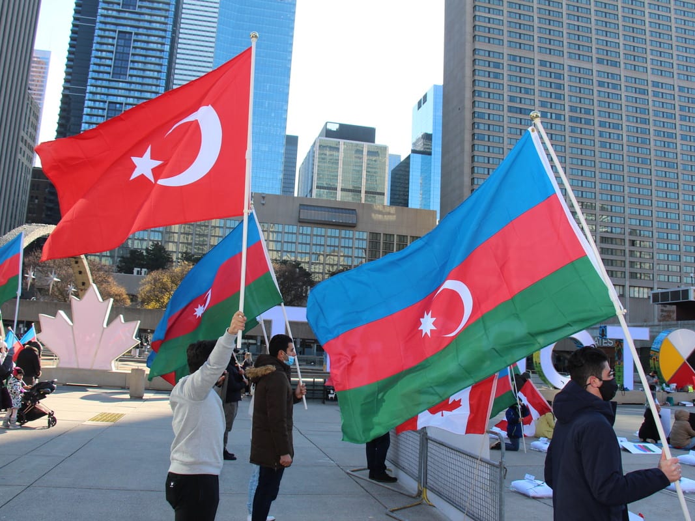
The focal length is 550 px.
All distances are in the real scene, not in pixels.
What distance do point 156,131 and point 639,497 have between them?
18.4 ft

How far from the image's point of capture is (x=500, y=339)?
167 inches

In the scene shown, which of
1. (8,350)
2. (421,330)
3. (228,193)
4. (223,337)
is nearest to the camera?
(223,337)

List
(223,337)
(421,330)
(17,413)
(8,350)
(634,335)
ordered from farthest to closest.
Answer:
(634,335) → (8,350) → (17,413) → (421,330) → (223,337)

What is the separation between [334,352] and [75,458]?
4.85 m

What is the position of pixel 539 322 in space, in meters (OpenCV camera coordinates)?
(1.43, 0.46, 4.11)

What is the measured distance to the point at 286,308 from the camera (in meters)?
23.9

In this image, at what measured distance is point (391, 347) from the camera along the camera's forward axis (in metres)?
4.98

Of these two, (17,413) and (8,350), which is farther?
(8,350)

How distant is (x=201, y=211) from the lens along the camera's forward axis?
18.9 ft

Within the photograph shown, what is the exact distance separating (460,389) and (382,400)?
75 centimetres

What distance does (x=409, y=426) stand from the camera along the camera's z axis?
6384mm

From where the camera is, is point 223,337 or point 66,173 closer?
point 223,337

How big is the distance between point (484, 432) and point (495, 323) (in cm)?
180

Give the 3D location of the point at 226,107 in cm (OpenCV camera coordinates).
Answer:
(-135, -171, 616)

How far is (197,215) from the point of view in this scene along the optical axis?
18.7 feet

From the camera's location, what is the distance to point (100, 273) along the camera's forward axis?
6681cm

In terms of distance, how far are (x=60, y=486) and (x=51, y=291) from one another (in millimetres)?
65089

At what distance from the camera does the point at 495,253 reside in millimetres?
4617

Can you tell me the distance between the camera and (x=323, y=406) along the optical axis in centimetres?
1775

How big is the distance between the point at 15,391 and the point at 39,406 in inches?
21.1

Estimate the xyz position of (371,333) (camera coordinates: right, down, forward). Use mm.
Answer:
(225, 685, 5162)

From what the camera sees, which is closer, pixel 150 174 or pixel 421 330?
pixel 421 330
